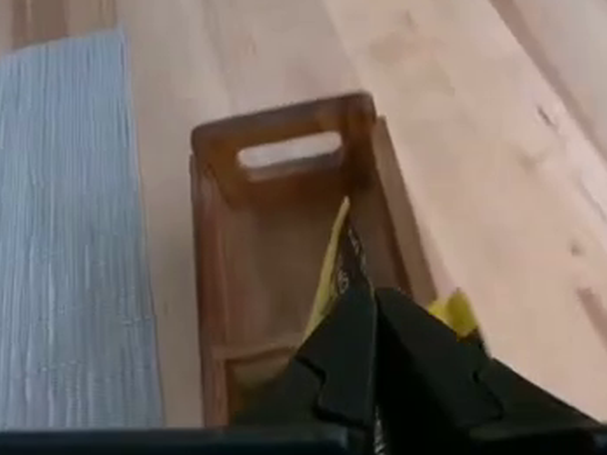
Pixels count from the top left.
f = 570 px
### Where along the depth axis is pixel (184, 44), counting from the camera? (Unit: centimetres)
33.0 centimetres.

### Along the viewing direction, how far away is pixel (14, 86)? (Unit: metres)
0.330 metres.

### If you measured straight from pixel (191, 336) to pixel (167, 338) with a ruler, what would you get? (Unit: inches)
0.4 inches.

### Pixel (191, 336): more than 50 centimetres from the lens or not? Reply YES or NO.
NO.

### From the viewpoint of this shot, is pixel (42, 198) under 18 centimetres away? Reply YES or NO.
NO.

